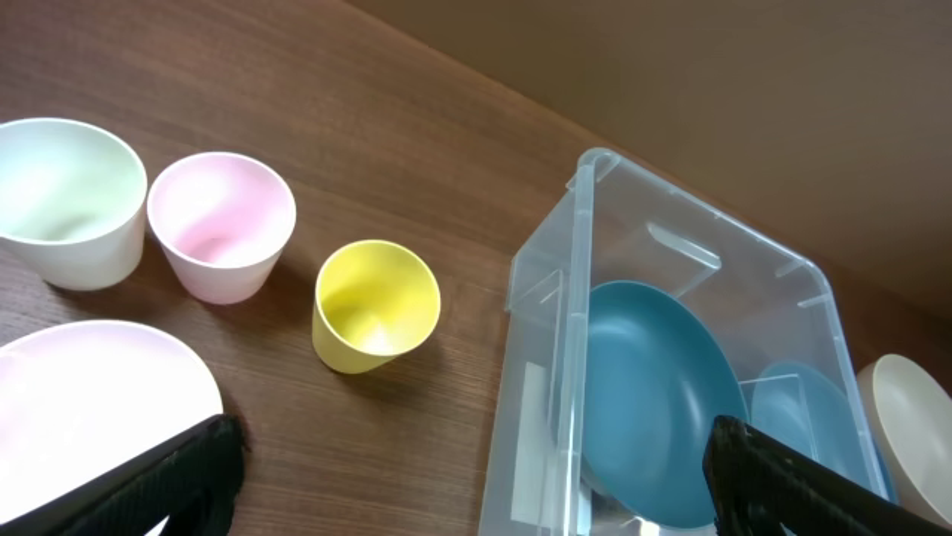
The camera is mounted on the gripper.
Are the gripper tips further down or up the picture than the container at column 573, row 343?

down

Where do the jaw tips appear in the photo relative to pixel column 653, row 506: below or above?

above

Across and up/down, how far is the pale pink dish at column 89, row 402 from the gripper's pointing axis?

22.0 centimetres left and 11.5 centimetres down

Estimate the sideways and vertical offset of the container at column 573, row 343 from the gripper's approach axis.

5.6 centimetres right and 8.9 centimetres down

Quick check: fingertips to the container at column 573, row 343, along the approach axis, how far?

approximately 16.2 centimetres

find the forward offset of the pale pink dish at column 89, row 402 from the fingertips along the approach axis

approximately 13.9 centimetres

